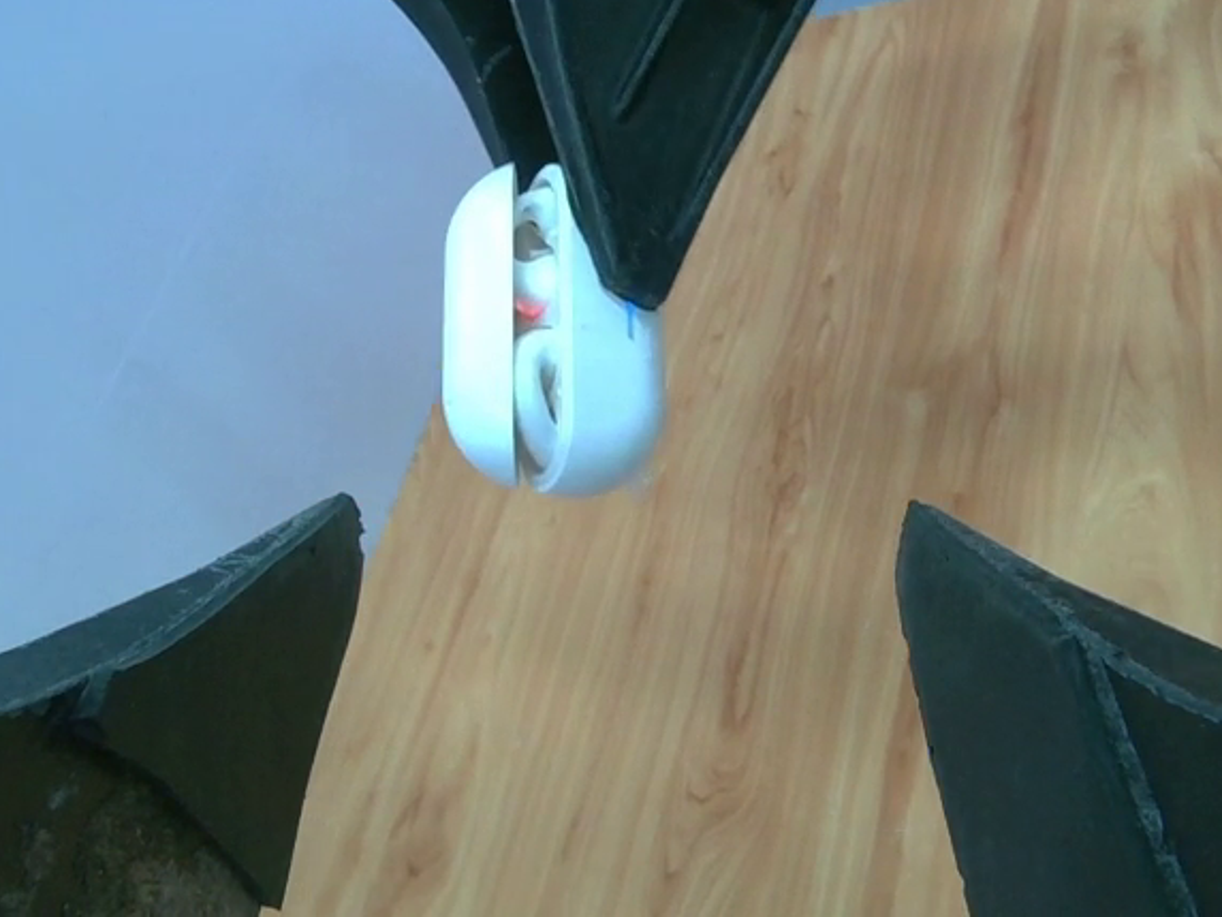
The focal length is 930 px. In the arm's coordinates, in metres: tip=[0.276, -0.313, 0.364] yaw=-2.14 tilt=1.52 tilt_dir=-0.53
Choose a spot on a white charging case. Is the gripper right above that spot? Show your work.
White charging case: at (554, 349)
Where the gripper would land: (1084, 856)
Error right in the image ≈ -0.015 m
Error up in the image ≈ 0.039 m
Image right, in the arm's axes = (cos(yaw), sin(yaw)) = (cos(-2.14), sin(-2.14)) = (-0.539, -0.842)
Image up, in the arm's axes = (-sin(yaw), cos(yaw)) = (0.842, -0.539)
Move = error right * image right + error up * image up = -0.015 * (-0.539, -0.842) + 0.039 * (0.842, -0.539) = (0.041, -0.008) m
New position = tip + move = (0.276, -0.313) + (0.041, -0.008) = (0.317, -0.321) m
Length of the move = sqrt(0.041^2 + (-0.008)^2) = 0.042 m
Lined up (within 0.02 m)? 0.042 >= 0.02, so no
